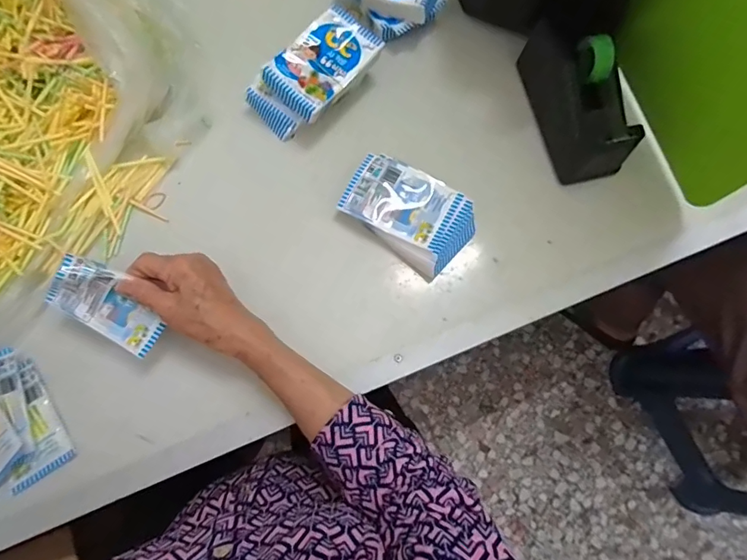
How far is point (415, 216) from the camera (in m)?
0.44
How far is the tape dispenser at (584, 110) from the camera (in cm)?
45.1
